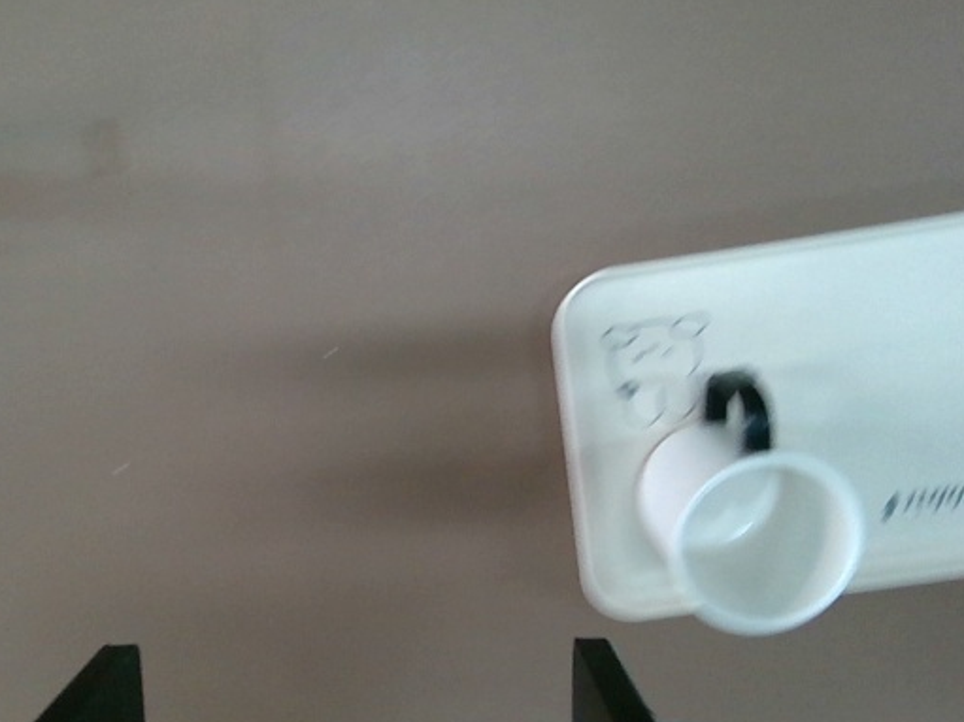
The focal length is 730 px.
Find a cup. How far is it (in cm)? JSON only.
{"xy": [751, 523], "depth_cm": 45.0}
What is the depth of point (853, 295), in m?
0.421
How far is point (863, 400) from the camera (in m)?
0.435
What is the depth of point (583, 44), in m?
0.397
